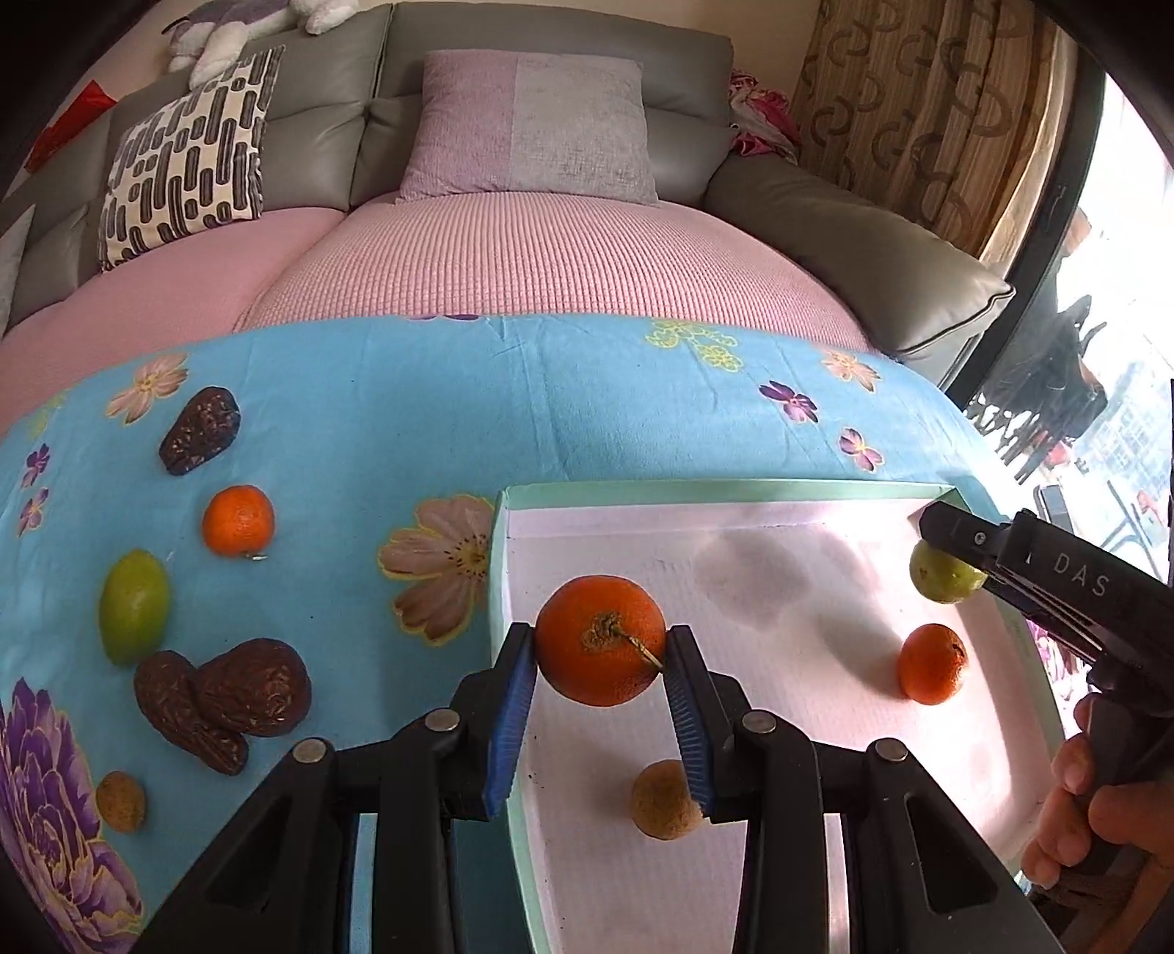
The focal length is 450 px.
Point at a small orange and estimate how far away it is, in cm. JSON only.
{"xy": [601, 637], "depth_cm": 10.4}
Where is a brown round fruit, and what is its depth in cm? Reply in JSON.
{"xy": [666, 813], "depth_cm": 11.2}
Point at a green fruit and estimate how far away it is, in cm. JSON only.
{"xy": [939, 574], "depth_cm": 15.0}
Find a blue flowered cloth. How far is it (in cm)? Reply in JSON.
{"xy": [381, 439], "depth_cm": 21.3}
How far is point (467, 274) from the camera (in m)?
0.351
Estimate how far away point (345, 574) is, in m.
0.166
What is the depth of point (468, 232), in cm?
40.5
